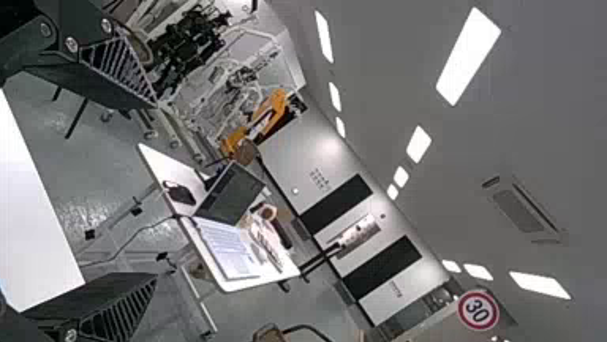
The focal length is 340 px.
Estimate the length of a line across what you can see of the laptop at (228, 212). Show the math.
Physical size: about 37.1 cm
Edge pixels: (224, 276), (232, 162)
Size in pixels = sqrt((232 - 224)^2 + (276 - 162)^2) = 114 px
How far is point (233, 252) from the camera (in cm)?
123.7
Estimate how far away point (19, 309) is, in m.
0.363
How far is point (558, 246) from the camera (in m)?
3.489
